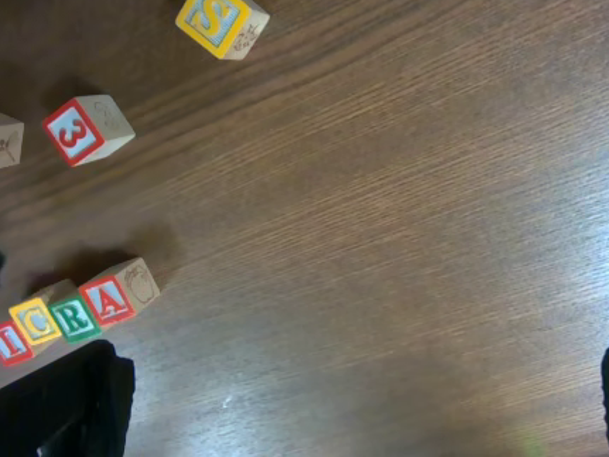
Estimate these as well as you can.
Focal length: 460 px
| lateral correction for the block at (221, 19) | left |
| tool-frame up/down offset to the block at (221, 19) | up by 6 centimetres |
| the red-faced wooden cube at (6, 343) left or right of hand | left |
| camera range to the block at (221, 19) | 23 centimetres |
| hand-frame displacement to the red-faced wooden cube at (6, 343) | left by 23 centimetres, then down by 15 centimetres, then forward by 17 centimetres |
